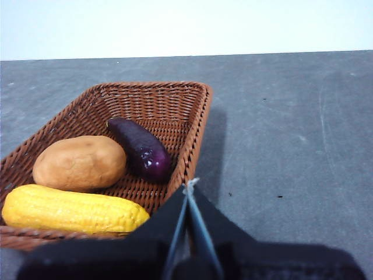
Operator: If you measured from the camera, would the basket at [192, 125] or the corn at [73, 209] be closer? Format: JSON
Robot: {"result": "corn"}
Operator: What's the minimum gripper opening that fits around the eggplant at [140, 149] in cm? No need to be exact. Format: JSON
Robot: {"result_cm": 4}
